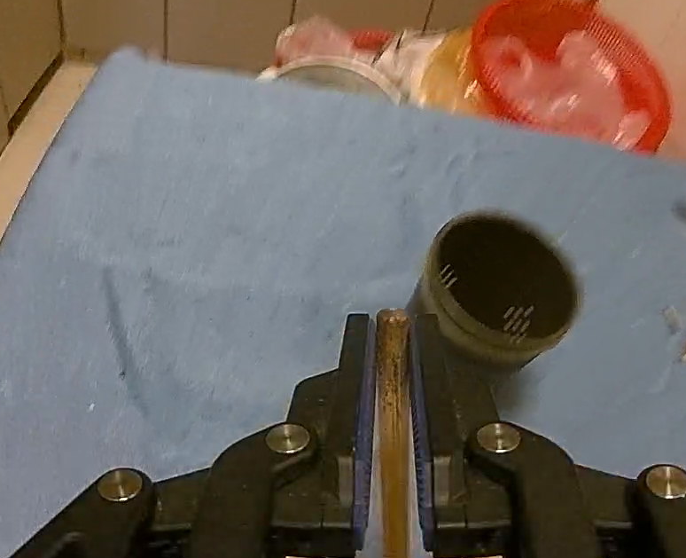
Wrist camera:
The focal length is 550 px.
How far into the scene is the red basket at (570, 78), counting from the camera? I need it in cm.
65.2 centimetres
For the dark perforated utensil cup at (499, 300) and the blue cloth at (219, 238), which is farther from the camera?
The blue cloth
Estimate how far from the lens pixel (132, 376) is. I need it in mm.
293 millimetres
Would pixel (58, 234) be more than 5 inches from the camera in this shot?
Yes
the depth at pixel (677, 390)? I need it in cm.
34.8 centimetres
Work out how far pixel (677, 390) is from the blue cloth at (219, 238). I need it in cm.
35.0 centimetres
